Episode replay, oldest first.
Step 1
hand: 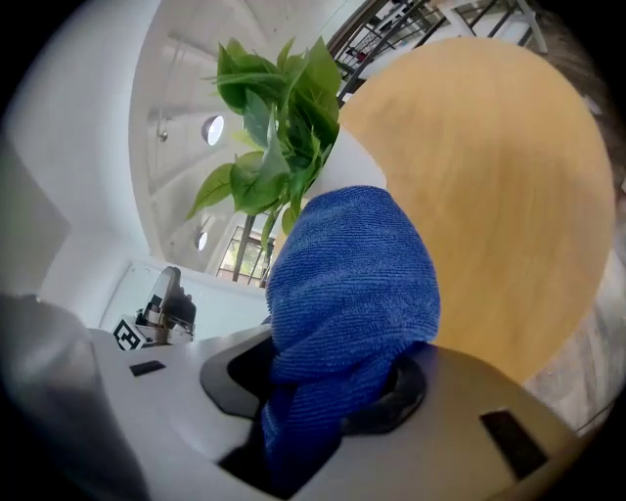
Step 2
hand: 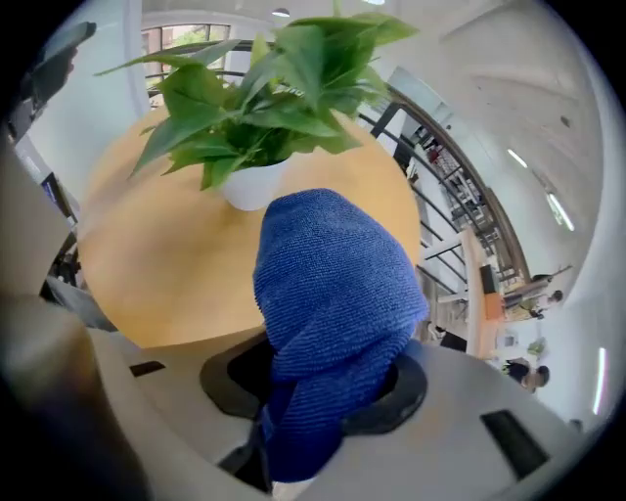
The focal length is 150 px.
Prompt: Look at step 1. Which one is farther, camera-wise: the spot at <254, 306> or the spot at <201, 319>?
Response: The spot at <254, 306>

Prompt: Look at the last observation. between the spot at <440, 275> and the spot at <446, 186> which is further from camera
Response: The spot at <440, 275>

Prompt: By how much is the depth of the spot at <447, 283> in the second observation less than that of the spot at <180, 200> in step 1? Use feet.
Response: 5.9 ft

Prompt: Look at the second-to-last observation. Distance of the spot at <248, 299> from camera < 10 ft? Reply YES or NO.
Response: YES

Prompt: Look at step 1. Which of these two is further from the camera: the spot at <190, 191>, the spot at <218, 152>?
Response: The spot at <218, 152>

